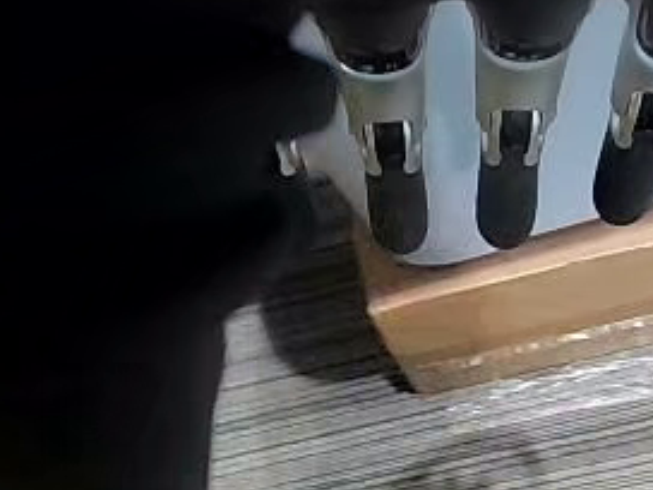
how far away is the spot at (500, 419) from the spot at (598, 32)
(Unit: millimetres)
382 millimetres
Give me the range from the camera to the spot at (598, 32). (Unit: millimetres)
224 millimetres
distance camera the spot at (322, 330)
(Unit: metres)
0.618 metres
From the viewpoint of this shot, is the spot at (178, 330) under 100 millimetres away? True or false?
true
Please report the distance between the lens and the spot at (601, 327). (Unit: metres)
0.483 metres
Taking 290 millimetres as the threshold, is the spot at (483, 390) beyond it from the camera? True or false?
true
